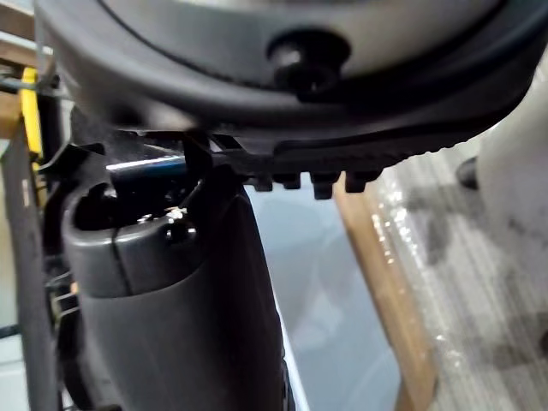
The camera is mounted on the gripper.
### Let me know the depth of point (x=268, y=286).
0.085 m

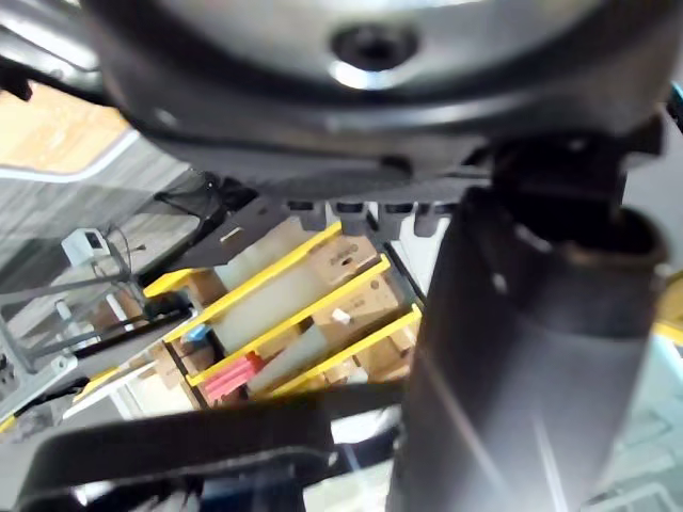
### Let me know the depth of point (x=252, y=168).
0.061 m

